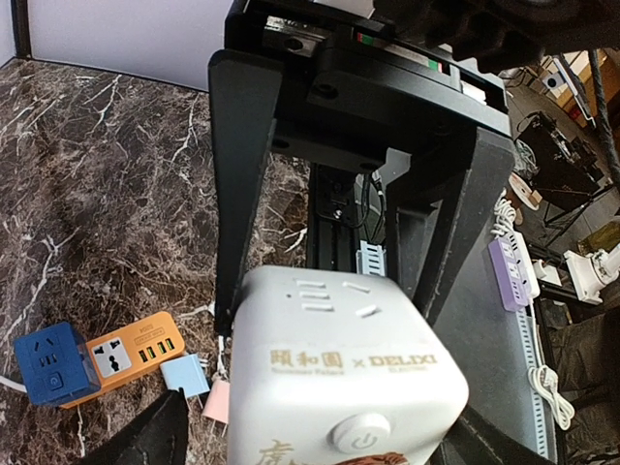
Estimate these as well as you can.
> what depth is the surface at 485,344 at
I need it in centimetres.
Looks like 49.6cm.
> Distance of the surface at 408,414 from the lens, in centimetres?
I'd say 6.3cm.
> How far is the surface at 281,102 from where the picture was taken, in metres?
0.116m or so.
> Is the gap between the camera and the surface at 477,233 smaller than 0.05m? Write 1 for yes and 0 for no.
0
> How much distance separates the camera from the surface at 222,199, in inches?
3.4in, roughly.
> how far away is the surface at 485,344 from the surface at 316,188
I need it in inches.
I'd say 15.8in.
